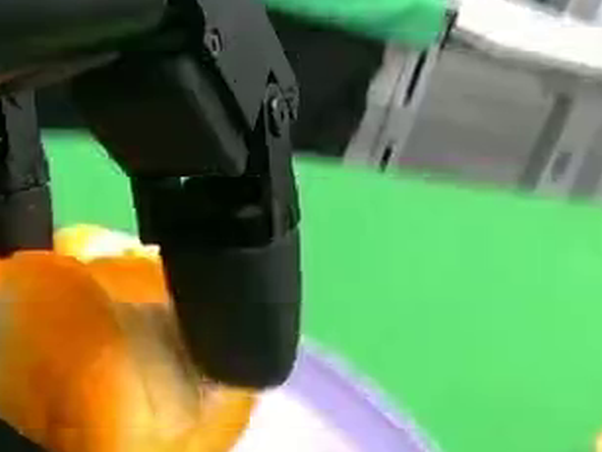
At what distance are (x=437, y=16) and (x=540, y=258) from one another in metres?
0.594

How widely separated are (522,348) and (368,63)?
27.47 inches

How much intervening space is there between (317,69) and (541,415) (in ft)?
2.354

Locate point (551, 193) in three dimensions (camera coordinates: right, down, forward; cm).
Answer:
(40.7, -5.3, 135.7)

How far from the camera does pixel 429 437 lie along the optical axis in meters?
0.286

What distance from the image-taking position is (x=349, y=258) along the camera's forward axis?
0.411 metres

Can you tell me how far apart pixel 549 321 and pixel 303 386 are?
19.3 centimetres

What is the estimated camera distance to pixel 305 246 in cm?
40.9

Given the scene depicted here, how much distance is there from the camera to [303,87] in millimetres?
987

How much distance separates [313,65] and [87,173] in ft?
1.993

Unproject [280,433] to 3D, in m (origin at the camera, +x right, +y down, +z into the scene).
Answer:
(-0.007, 0.067, 0.251)

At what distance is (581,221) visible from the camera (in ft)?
1.950

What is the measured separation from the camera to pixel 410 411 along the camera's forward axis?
29.6 cm

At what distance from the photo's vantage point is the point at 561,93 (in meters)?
1.287

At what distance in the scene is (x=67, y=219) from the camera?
1.168 ft

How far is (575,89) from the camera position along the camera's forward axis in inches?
49.78

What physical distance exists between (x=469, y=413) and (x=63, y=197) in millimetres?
212

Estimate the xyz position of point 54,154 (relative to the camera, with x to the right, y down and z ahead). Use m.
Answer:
(-0.139, -0.041, 0.425)
